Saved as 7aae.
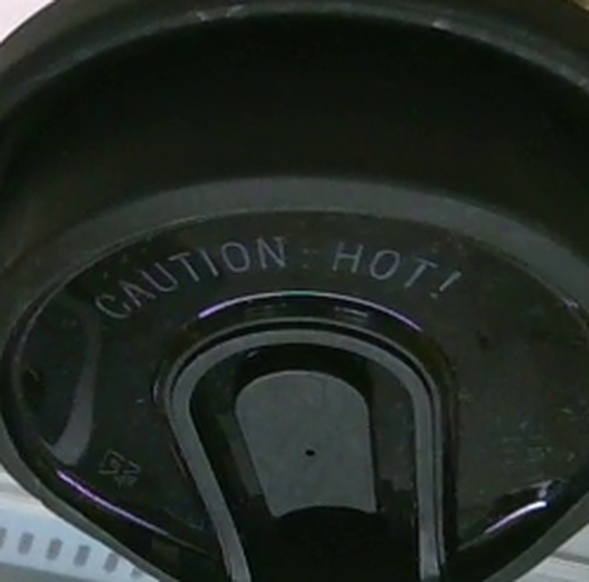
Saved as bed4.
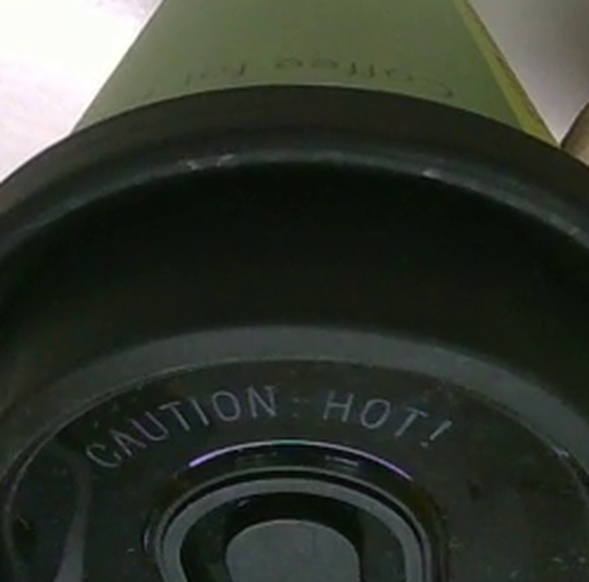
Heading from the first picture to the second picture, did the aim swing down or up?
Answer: up
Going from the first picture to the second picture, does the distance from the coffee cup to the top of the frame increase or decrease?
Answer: increase
